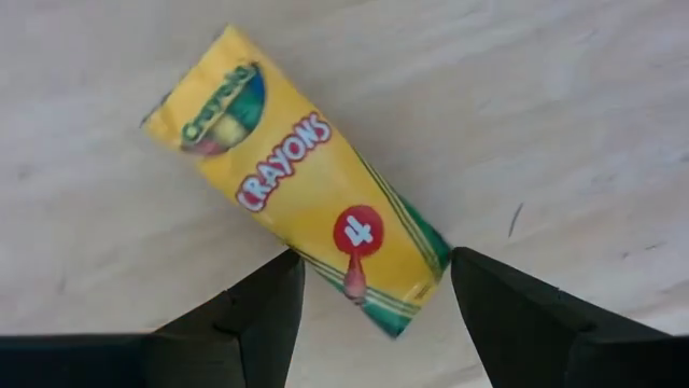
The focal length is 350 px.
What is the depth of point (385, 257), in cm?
9.9
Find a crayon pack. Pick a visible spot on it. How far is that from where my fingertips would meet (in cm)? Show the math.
Where the fingertips would meet: pixel (379, 258), depth ≈ 11.0 cm
Crayon pack: pixel (303, 178), depth ≈ 9.3 cm
Ahead = object depth − fingertip depth = 9.3 − 11.0 = -1.7 cm
Right of the fingertips ≈ -2.2 cm
Down from the fingertips ≈ -2.4 cm
Straight-line distance = √(ahead² + right² + down²) = √((-1.7)² + (-2.2)² + (-2.4)²) = 3.7 cm
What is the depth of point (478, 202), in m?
0.12
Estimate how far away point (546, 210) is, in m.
0.13
